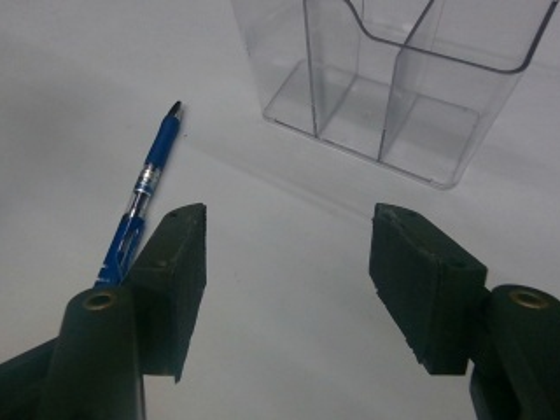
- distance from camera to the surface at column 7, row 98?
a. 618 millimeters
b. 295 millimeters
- b. 295 millimeters
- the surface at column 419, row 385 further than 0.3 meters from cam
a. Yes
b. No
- b. No
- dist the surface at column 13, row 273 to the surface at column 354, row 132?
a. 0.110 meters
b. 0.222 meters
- b. 0.222 meters
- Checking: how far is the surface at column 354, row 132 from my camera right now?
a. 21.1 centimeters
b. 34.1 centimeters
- a. 21.1 centimeters
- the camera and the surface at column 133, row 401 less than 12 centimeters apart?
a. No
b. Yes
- b. Yes
